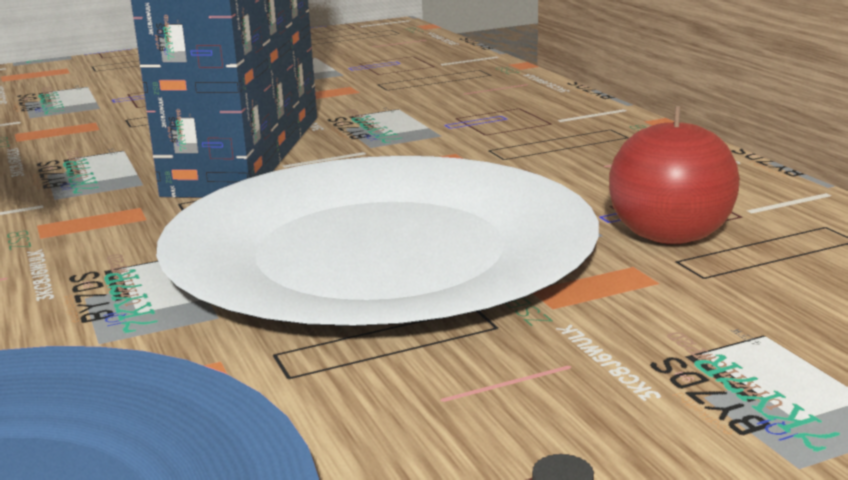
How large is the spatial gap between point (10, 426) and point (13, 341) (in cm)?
8.4

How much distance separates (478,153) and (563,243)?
0.189 metres

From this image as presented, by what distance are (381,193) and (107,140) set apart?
25.1 centimetres

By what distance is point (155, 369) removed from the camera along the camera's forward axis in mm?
404

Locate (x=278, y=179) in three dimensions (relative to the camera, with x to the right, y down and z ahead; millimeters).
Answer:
(-85, -35, 604)

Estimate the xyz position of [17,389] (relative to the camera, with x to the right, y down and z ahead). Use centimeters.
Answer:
(-15.7, 5.8, 39.9)

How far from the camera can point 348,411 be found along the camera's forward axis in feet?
1.298

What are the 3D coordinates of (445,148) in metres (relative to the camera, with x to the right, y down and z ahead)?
(0.014, -0.061, 0.694)

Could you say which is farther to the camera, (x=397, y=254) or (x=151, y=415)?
(x=397, y=254)

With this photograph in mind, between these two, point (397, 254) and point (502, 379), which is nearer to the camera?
point (502, 379)

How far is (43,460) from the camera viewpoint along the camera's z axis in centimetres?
36.6

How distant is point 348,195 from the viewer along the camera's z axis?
0.597 metres

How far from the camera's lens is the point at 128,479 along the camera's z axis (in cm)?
35.3

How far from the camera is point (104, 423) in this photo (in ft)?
1.247

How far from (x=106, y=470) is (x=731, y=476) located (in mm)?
214

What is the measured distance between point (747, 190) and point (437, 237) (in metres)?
0.192

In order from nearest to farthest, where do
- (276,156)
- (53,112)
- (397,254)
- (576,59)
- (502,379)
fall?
(502,379), (397,254), (276,156), (53,112), (576,59)

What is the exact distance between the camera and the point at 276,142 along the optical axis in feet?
2.188

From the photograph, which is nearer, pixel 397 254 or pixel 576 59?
pixel 397 254

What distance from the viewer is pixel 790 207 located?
1.880 feet

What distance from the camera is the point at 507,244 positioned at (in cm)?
52.7

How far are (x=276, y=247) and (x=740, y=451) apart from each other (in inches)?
10.44

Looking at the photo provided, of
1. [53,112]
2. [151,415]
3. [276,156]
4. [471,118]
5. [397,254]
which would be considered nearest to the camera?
[151,415]
